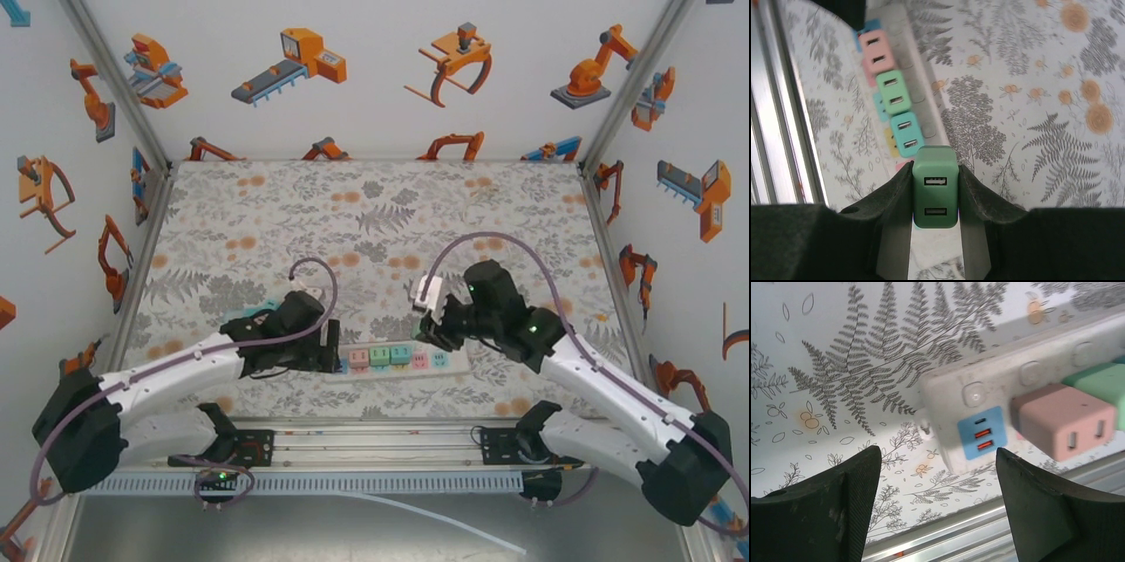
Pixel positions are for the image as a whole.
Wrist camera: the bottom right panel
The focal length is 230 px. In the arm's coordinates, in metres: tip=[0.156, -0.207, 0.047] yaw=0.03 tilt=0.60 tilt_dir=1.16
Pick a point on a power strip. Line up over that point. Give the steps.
Power strip: at (1032, 380)
Spot straight below the gripper: (926, 432)
Error right in the image ≈ 0.068 m
Error up in the image ≈ 0.042 m
Image right, in the arm's axes = (cos(yaw), sin(yaw)) = (cos(0.03), sin(0.03)) = (1.000, 0.030)
Image up, in the arm's axes = (-sin(yaw), cos(yaw)) = (-0.030, 1.000)
Move = error right * image right + error up * image up = 0.068 * (1.000, 0.030) + 0.042 * (-0.030, 1.000) = (0.067, 0.044) m
New position = tip + move = (0.156, -0.207) + (0.067, 0.044) = (0.223, -0.163) m
Distance to move = sqrt(0.067^2 + 0.044^2) = 0.080 m
Lined up before the move (within 0.02 m)? 0.080 >= 0.02, so no
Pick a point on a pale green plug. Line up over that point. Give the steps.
Pale green plug: at (1101, 387)
Spot straight below the gripper: (926, 432)
Error right in the image ≈ 0.094 m
Error up in the image ≈ 0.041 m
Image right, in the arm's axes = (cos(yaw), sin(yaw)) = (cos(0.03), sin(0.03)) = (1.000, 0.030)
Image up, in the arm's axes = (-sin(yaw), cos(yaw)) = (-0.030, 1.000)
Move = error right * image right + error up * image up = 0.094 * (1.000, 0.030) + 0.041 * (-0.030, 1.000) = (0.093, 0.044) m
New position = tip + move = (0.156, -0.207) + (0.093, 0.044) = (0.249, -0.163) m
Distance to move = sqrt(0.093^2 + 0.044^2) = 0.103 m
Lined up before the move (within 0.02 m)? 0.103 >= 0.02, so no
